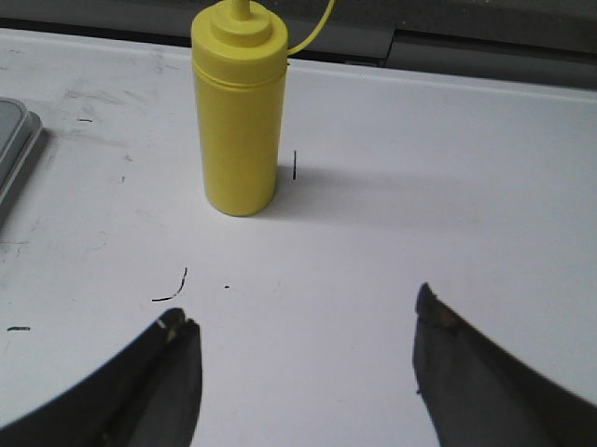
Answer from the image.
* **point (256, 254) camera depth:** 38.2 centimetres
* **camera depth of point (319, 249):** 39.2 centimetres
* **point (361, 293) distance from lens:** 37.2 centimetres
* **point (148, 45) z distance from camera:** 52.8 centimetres
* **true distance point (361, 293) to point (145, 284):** 17.0 centimetres
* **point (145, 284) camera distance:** 35.6 centimetres
